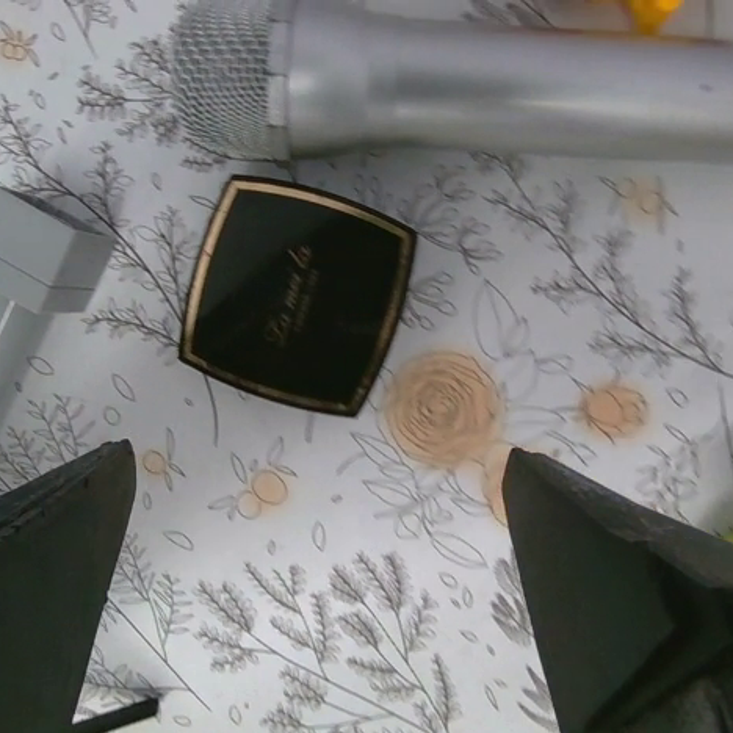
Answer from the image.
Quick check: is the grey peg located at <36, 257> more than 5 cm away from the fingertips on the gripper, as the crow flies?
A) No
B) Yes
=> B
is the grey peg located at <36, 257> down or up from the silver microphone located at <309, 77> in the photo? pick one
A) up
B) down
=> B
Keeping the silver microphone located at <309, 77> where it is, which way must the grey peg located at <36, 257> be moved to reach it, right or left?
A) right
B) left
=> A
